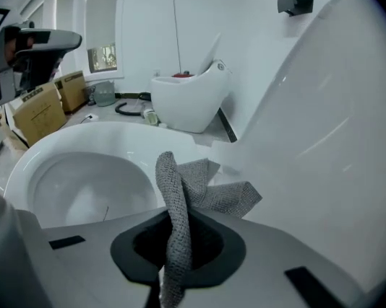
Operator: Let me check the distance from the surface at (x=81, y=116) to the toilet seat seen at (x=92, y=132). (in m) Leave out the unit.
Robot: 1.574
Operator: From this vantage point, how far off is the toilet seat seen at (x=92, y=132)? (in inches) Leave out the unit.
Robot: 7.4
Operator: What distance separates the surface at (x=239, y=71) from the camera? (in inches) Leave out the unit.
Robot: 36.6
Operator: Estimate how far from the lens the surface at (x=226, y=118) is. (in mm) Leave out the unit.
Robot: 1207
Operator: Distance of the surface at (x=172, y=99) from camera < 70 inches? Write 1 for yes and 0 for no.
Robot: 1
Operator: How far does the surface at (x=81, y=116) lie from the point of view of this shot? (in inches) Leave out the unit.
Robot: 39.7
